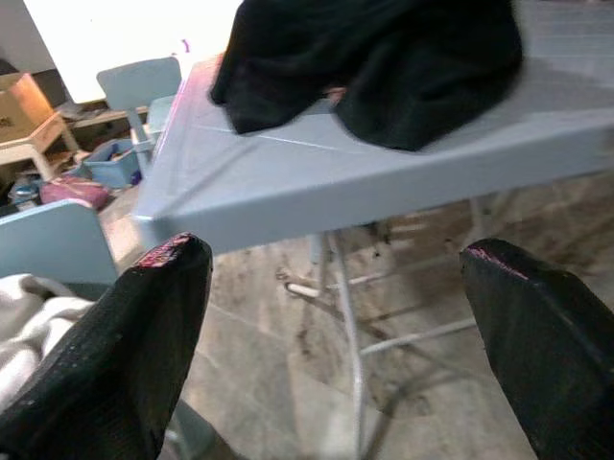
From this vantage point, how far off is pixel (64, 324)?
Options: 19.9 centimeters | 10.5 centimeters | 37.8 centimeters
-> 37.8 centimeters
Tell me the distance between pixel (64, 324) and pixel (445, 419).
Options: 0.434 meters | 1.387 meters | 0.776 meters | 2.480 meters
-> 0.776 meters
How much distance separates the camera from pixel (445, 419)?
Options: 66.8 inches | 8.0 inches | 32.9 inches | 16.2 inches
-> 32.9 inches
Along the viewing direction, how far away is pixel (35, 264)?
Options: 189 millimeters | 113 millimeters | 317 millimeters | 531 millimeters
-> 531 millimeters
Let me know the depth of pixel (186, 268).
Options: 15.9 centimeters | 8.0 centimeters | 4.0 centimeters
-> 8.0 centimeters
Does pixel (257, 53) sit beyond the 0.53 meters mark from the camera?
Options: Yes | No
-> No
